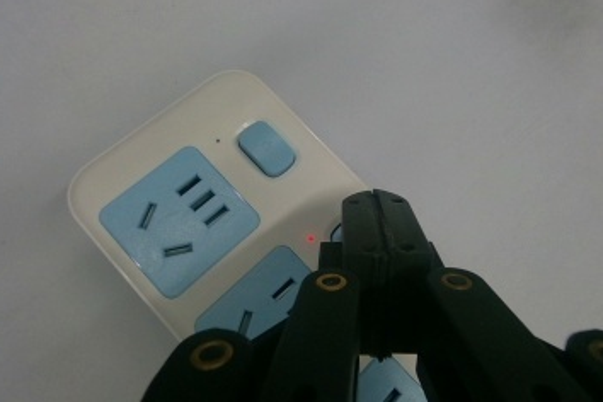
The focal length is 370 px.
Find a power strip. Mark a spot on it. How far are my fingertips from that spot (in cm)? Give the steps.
Where the fingertips would meet: pixel (368, 222), depth ≈ 11.4 cm
Power strip: pixel (205, 201), depth ≈ 11.0 cm
Forward = object depth - fingertip depth = 11.0 - 11.4 = -0.4 cm
Right of the fingertips ≈ -4.9 cm
Down from the fingertips ≈ -0.6 cm
Straight-line distance = √(forward² + right² + down²) = √((-0.4)² + (-4.9)² + (-0.6)²) = 5.0 cm
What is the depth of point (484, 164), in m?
0.159
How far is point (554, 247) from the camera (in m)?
0.153
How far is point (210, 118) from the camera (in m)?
0.117
